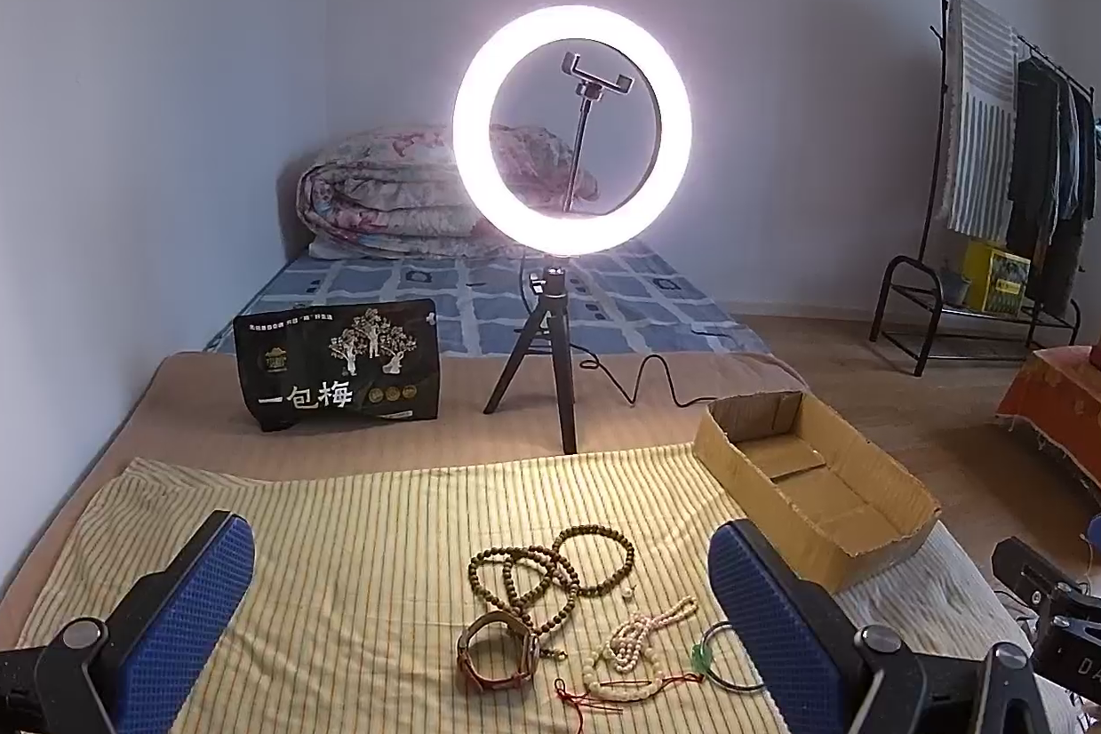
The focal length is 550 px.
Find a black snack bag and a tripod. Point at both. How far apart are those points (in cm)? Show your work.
Black snack bag: pixel (332, 358), depth ≈ 60.5 cm
Tripod: pixel (550, 310), depth ≈ 59.4 cm
Gap in the image plane ≈ 24.8 cm
Depth gap = 60.5 - 59.4 = 1.1 cm
Distance = √(gap in the image plane² + depth gap²) = √(24.8² + 1.1²) = 24.8 cm
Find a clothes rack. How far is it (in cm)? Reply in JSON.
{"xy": [925, 293], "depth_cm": 159.8}
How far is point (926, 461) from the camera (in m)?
1.068
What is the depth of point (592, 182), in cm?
131.0
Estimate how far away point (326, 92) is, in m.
1.578
